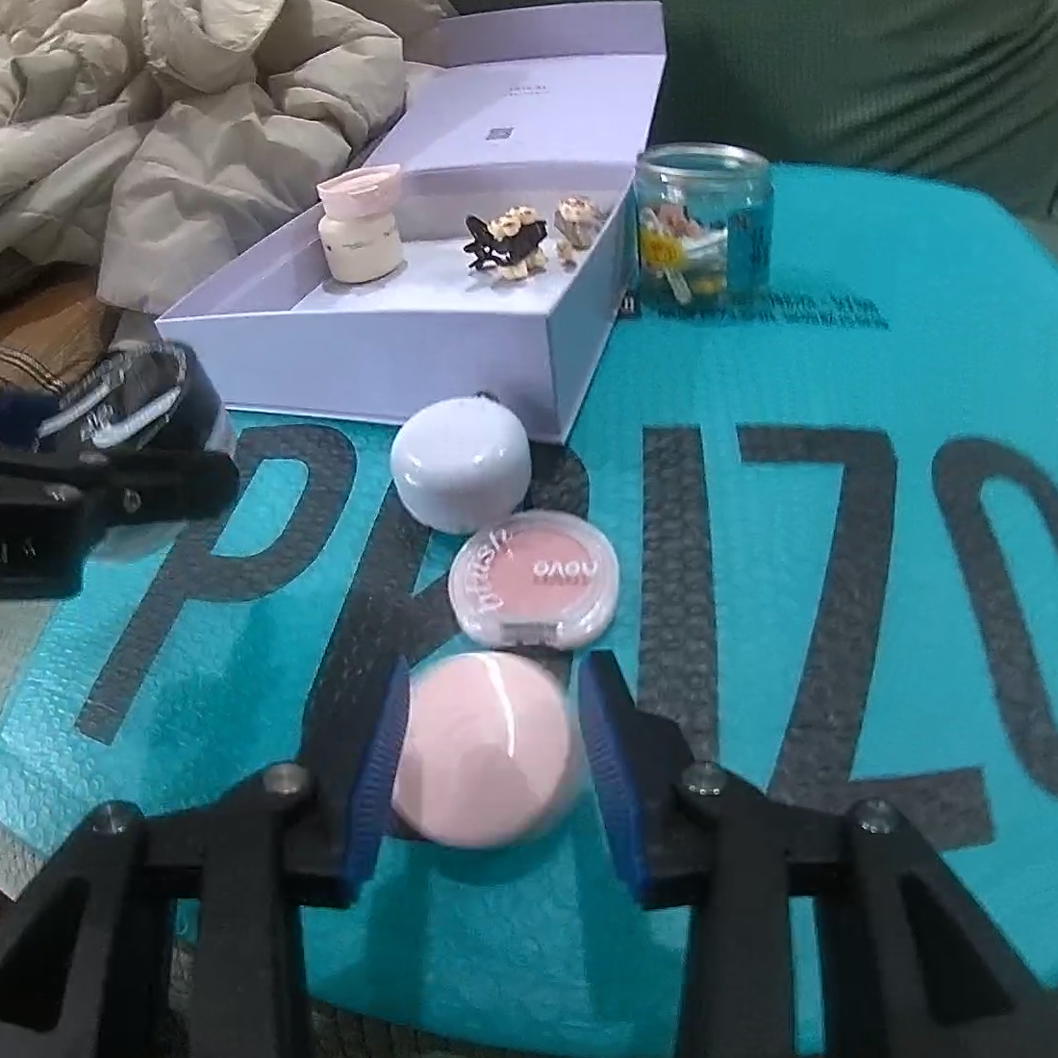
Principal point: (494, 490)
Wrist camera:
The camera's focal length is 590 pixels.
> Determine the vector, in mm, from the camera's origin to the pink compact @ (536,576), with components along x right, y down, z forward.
(15, 21, 189)
